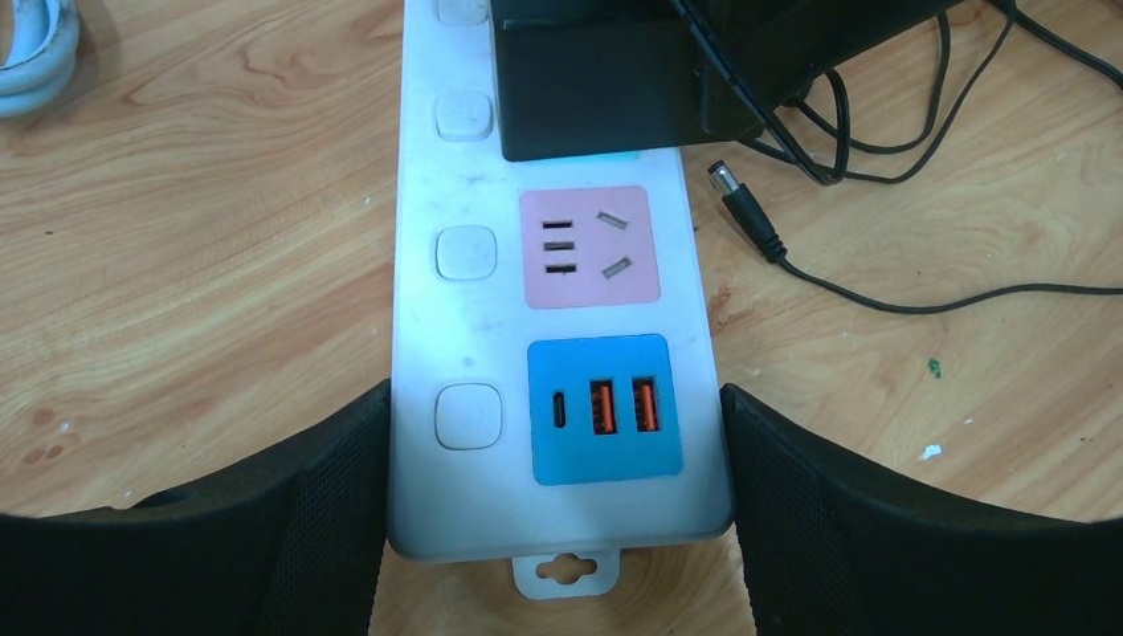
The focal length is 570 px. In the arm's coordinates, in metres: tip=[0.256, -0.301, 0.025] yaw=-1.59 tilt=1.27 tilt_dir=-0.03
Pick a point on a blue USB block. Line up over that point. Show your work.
Blue USB block: at (605, 437)
Where the gripper would land: (568, 395)
Gap right in the picture ≈ 0.008 m
Gap up in the picture ≈ -0.014 m
Picture right, in the arm's axes = (cos(yaw), sin(yaw)) = (cos(-1.59), sin(-1.59)) = (-0.019, -1.000)
Picture up, in the arm's axes = (-sin(yaw), cos(yaw)) = (1.000, -0.019)
Move = gap right × picture right + gap up × picture up = 0.008 × (-0.019, -1.000) + (-0.014) × (1.000, -0.019) = (-0.014, -0.008) m
New position = tip + move = (0.256, -0.301) + (-0.014, -0.008) = (0.242, -0.309) m
Distance to move = √((-0.014)² + (-0.008)²) = 0.016 m
Already lined up (within 0.02 m)? 0.016 < 0.02, so yes
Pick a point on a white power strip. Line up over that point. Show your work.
White power strip: at (559, 443)
Where the gripper would land: (568, 395)
Gap right in the picture ≈ -0.002 m
Gap up in the picture ≈ -0.015 m
Picture right, in the arm's axes = (cos(yaw), sin(yaw)) = (cos(-1.59), sin(-1.59)) = (-0.019, -1.000)
Picture up, in the arm's axes = (-sin(yaw), cos(yaw)) = (1.000, -0.019)
Move = gap right × picture right + gap up × picture up = -0.002 × (-0.019, -1.000) + (-0.015) × (1.000, -0.019) = (-0.015, 0.002) m
New position = tip + move = (0.256, -0.301) + (-0.015, 0.002) = (0.241, -0.299) m
Distance to move = √((-0.015)² + 0.002²) = 0.015 m
Already lined up (within 0.02 m)? 0.015 < 0.02, so yes
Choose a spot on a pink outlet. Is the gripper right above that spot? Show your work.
Pink outlet: at (591, 268)
Where the gripper would land: (568, 395)
Gap right in the picture ≈ 0.004 m
Gap up in the picture ≈ 0.028 m
Picture right, in the arm's axes = (cos(yaw), sin(yaw)) = (cos(-1.59), sin(-1.59)) = (-0.019, -1.000)
Picture up, in the arm's axes = (-sin(yaw), cos(yaw)) = (1.000, -0.019)
Move = gap right × picture right + gap up × picture up = 0.004 × (-0.019, -1.000) + 0.028 × (1.000, -0.019) = (0.028, -0.005) m
New position = tip + move = (0.256, -0.301) + (0.028, -0.005) = (0.284, -0.306) m
Distance to move = √(0.028² + (-0.005)²) = 0.028 m
Lined up (within 0.02 m)? 0.028 ≥ 0.02, so no
